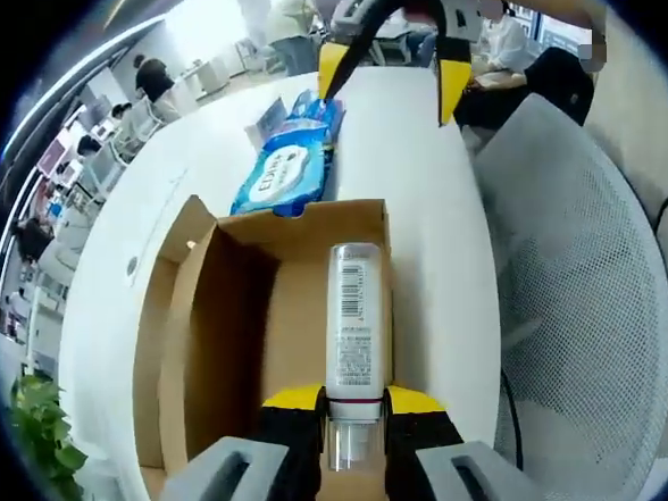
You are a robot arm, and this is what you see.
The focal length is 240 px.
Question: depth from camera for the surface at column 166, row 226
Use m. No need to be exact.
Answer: 0.37 meters

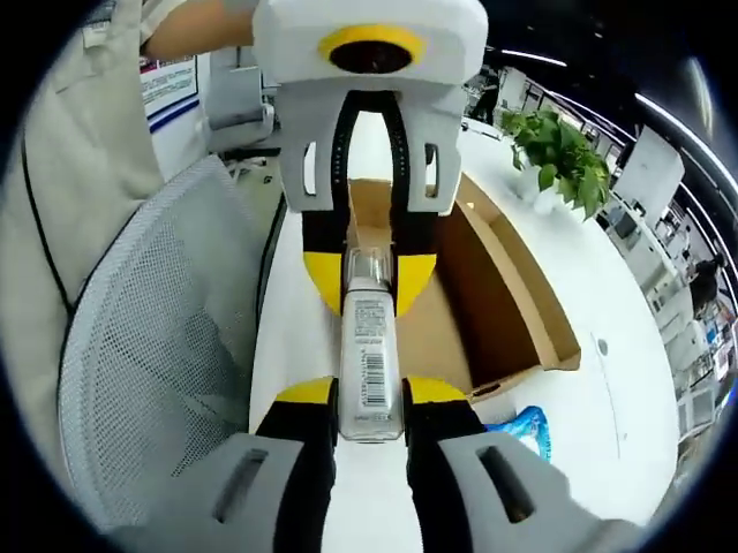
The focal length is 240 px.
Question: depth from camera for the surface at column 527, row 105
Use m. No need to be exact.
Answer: 4.19 meters

